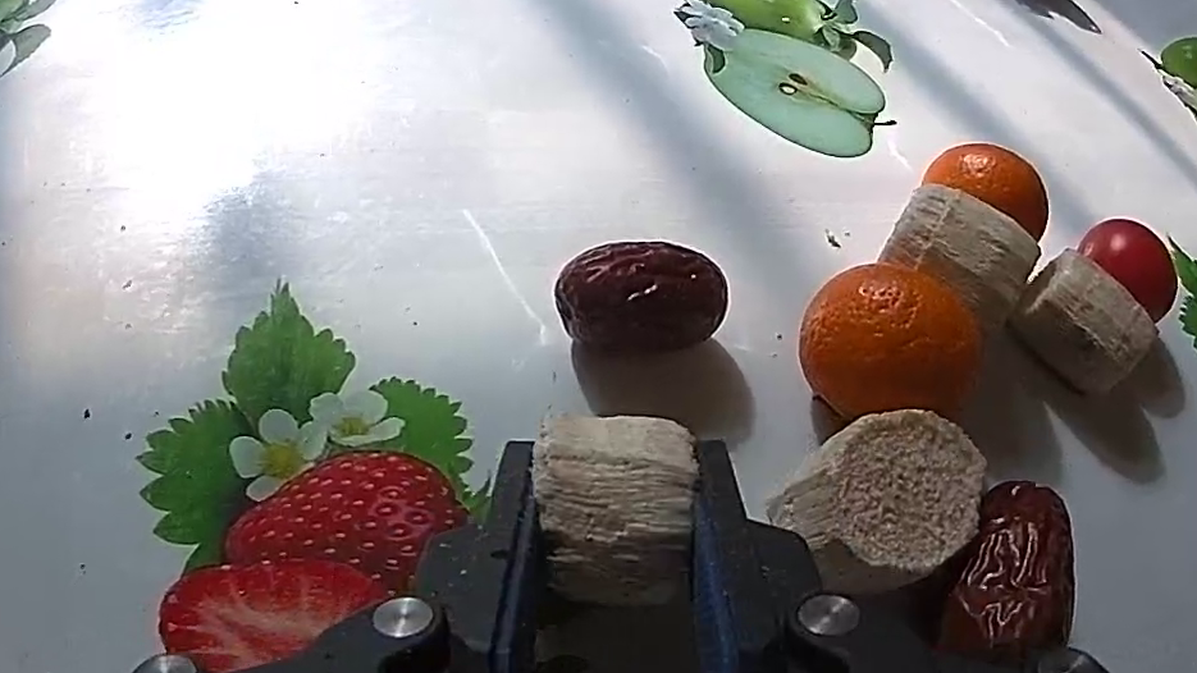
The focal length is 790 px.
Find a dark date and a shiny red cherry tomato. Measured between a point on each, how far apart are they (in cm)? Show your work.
Dark date: at (635, 293), depth ≈ 13.9 cm
Shiny red cherry tomato: at (1119, 247), depth ≈ 17.5 cm
Gap across the image ≈ 12.8 cm
Depth gap = 17.5 − 13.9 = 3.6 cm
Total distance = √(gap across the image² + depth gap²) = √(12.8² + 3.6²) = 13.3 cm
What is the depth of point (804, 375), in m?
0.16
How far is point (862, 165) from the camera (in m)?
0.21
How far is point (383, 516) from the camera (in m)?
0.12
